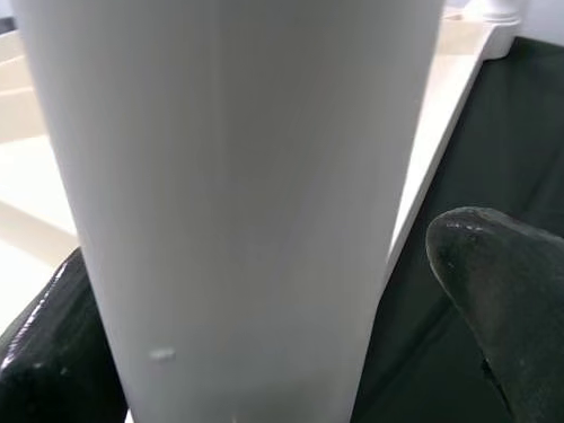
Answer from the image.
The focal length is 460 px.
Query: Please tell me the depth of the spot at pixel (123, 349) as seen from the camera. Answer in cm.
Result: The z-distance from the camera to the spot at pixel (123, 349) is 6.3 centimetres.
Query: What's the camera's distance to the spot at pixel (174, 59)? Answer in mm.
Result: Seen from the camera, the spot at pixel (174, 59) lies at a depth of 45 millimetres.
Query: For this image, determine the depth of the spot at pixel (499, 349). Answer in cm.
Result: The spot at pixel (499, 349) sits 7.6 centimetres from the camera.
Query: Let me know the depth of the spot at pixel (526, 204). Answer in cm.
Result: From the viewpoint of this photo, the spot at pixel (526, 204) is 28.5 centimetres away.
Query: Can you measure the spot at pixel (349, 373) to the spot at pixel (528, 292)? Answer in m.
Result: As the crow flies, the spot at pixel (349, 373) to the spot at pixel (528, 292) is 0.030 metres.
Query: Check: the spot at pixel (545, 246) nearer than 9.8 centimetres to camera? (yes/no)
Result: yes
